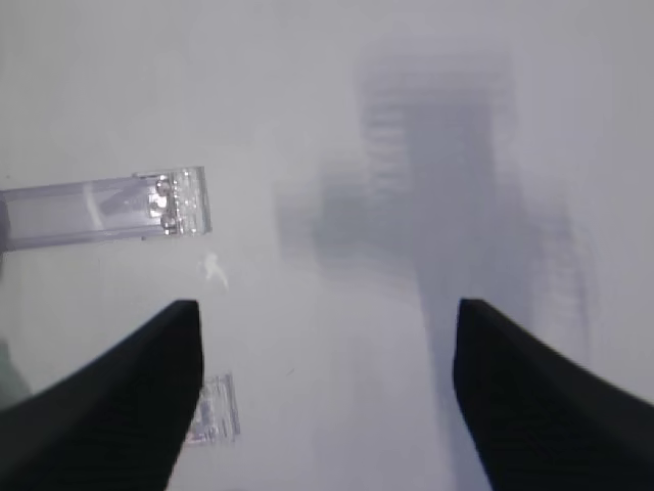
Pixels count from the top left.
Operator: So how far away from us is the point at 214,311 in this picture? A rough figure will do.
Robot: 0.29 meters
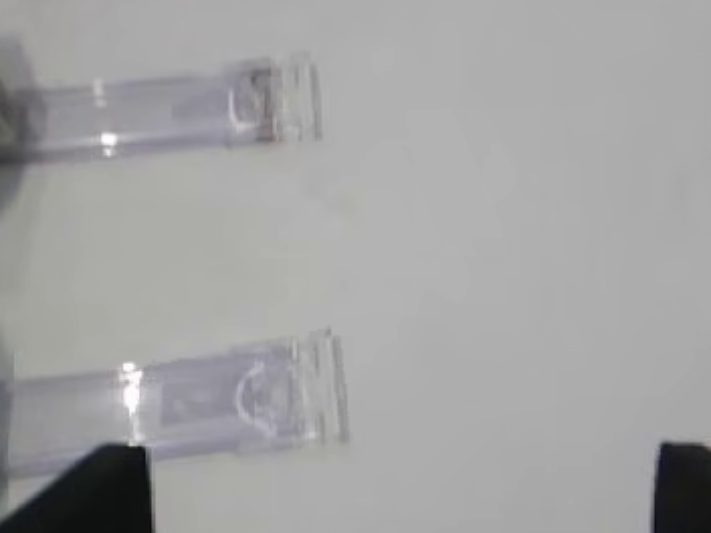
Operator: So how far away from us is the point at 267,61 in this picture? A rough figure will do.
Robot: 0.41 meters
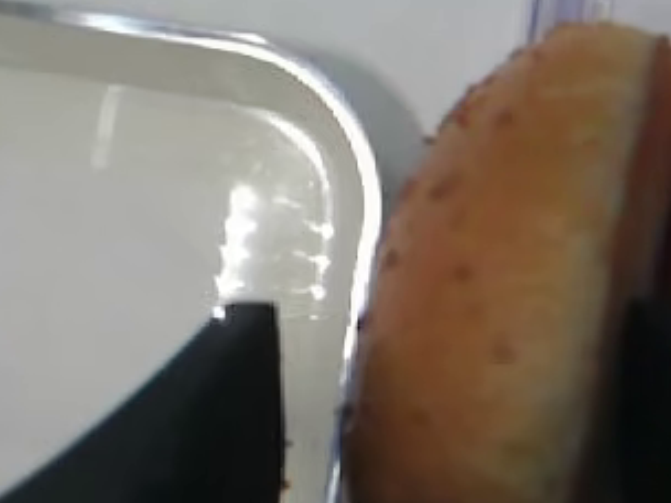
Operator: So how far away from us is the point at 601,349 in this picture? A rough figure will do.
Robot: 0.09 meters
